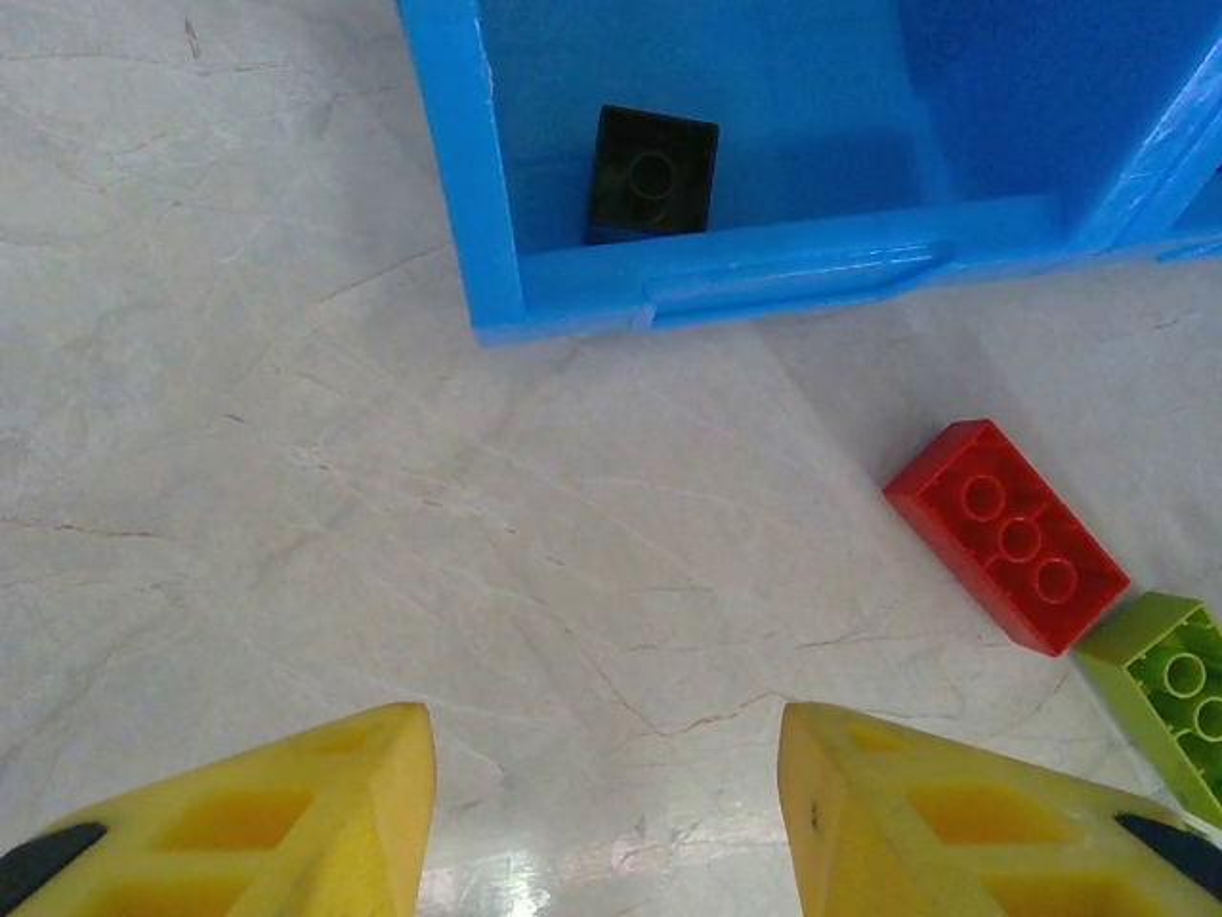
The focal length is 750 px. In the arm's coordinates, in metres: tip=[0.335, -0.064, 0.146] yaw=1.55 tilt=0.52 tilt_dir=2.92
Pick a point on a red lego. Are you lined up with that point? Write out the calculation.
Red lego: pixel (1007, 533)
Spot straight below the gripper: (555, 605)
Gap right in the image ≈ 0.128 m
Gap up in the image ≈ 0.020 m
Image right, in the arm's axes = (cos(yaw), sin(yaw)) = (cos(1.55), sin(1.55)) = (0.021, 1.000)
Image up, in the arm's axes = (-sin(yaw), cos(yaw)) = (-1.000, 0.021)
Move = gap right × image right + gap up × image up = 0.128 × (0.021, 1.000) + 0.020 × (-1.000, 0.021) = (-0.017, 0.128) m
Target = tip + move = (0.335, -0.064) + (-0.017, 0.128) = (0.318, 0.064) m
Distance to move = √((-0.017)² + 0.128²) = 0.129 m
Lined up (within 0.02 m)? 0.129 ≥ 0.02, so no
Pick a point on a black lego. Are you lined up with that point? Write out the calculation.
Black lego: pixel (650, 172)
Spot straight below the gripper: (555, 605)
Gap right in the image ≈ 0.024 m
Gap up in the image ≈ 0.117 m
Image right, in the arm's axes = (cos(yaw), sin(yaw)) = (cos(1.55), sin(1.55)) = (0.021, 1.000)
Image up, in the arm's axes = (-sin(yaw), cos(yaw)) = (-1.000, 0.021)
Move = gap right × image right + gap up × image up = 0.024 × (0.021, 1.000) + 0.117 × (-1.000, 0.021) = (-0.116, 0.026) m
Target = tip + move = (0.335, -0.064) + (-0.116, 0.026) = (0.219, -0.038) m
Distance to move = √((-0.116)² + 0.026²) = 0.119 m
Lined up (within 0.02 m)? 0.119 ≥ 0.02, so no
